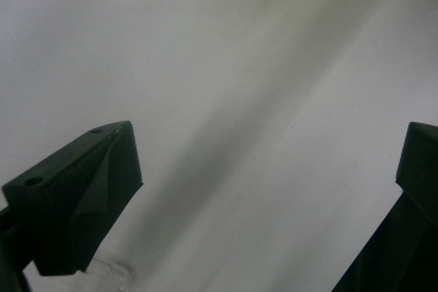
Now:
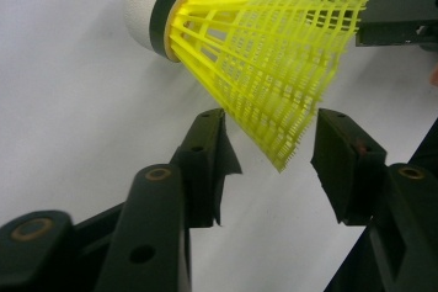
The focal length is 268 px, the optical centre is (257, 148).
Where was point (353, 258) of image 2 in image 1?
[376, 238]
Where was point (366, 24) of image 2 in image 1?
moved
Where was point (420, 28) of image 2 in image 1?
moved
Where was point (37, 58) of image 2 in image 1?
[71, 13]
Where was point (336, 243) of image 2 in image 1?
[363, 219]
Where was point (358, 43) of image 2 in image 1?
moved
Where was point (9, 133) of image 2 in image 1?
[44, 90]
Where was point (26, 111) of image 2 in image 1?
[60, 68]
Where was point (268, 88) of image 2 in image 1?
moved
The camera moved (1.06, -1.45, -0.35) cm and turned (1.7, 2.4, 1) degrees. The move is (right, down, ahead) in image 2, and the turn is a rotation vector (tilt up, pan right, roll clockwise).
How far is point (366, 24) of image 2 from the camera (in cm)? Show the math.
Same point in image 1: it moved, so can't triangulate
Depth by eye ~ 9.0 cm
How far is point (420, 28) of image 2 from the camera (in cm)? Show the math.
Same point in image 1: it moved, so can't triangulate
Depth by eye ~ 9.2 cm
